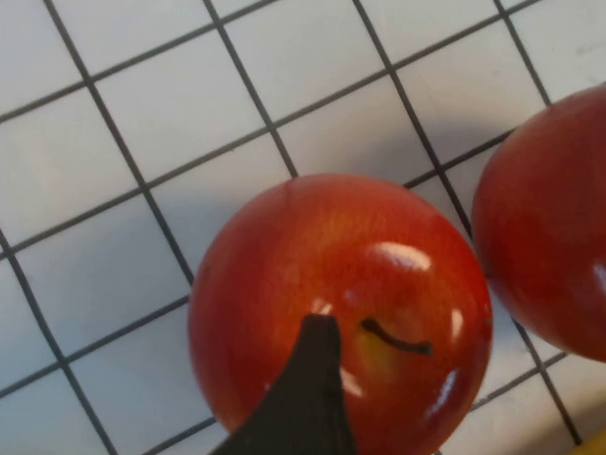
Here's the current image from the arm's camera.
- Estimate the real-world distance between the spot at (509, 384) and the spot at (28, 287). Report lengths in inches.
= 6.7
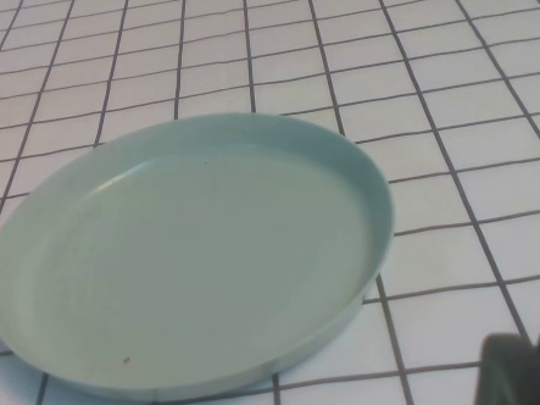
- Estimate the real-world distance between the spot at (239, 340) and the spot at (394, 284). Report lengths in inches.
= 3.0
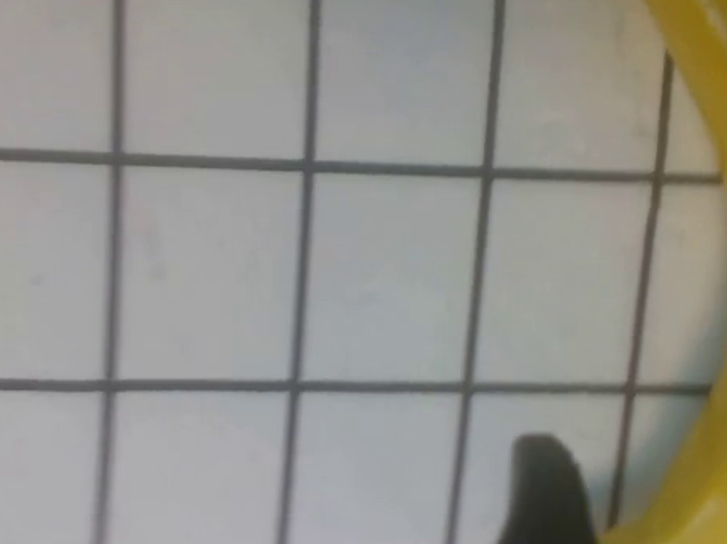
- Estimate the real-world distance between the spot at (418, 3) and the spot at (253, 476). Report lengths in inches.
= 5.4
